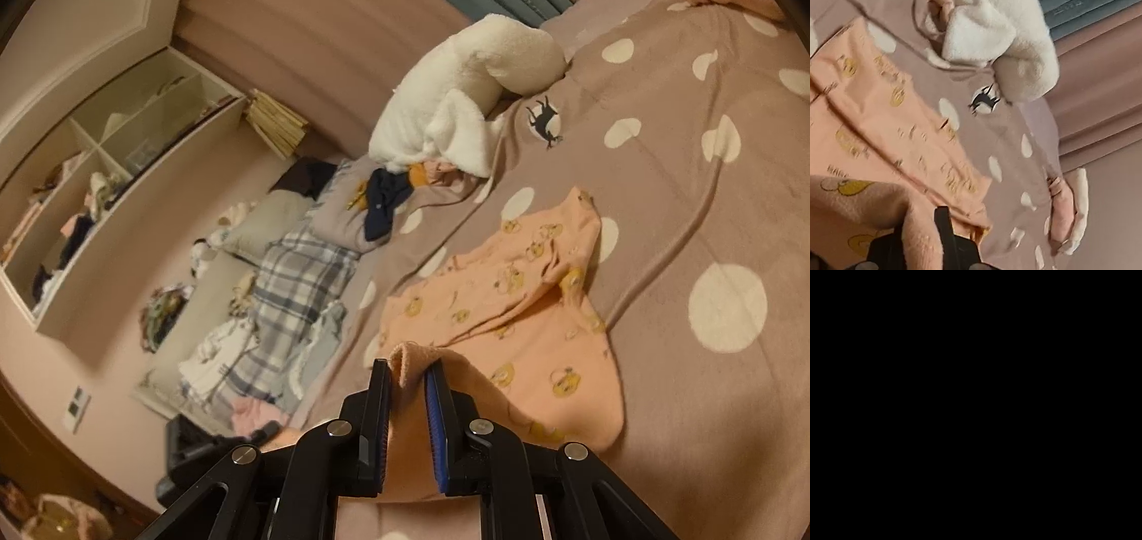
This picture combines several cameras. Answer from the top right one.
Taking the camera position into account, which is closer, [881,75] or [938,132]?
[881,75]

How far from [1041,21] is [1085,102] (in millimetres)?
1031

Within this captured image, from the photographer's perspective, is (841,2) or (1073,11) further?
(1073,11)

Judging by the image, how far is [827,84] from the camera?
23.1 centimetres

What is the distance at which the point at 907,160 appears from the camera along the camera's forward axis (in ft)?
1.038

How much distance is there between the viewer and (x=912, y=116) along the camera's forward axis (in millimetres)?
363

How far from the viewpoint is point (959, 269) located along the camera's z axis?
7.7 centimetres

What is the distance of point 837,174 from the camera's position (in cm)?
22.1

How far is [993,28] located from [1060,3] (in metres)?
0.838

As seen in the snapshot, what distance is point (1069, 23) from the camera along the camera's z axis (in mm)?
1275

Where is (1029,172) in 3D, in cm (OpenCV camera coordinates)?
(15.1, 10.1, 77.8)

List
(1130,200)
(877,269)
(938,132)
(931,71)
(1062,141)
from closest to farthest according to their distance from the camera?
1. (877,269)
2. (938,132)
3. (931,71)
4. (1130,200)
5. (1062,141)

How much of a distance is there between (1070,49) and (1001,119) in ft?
2.918

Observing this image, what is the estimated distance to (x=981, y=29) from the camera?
22.97 inches

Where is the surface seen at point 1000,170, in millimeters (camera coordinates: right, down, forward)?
(58, 83, 666)

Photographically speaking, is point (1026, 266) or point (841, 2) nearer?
point (841, 2)

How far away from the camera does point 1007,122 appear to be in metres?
0.719

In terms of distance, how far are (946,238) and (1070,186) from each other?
86.9cm

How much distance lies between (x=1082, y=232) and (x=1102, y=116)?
94.9 cm

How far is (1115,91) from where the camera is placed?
1504 millimetres

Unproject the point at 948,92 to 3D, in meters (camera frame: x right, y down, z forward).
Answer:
(-0.053, -0.084, 0.565)

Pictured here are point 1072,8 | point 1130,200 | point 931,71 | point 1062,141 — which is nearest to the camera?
point 931,71

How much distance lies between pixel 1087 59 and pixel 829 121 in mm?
1426
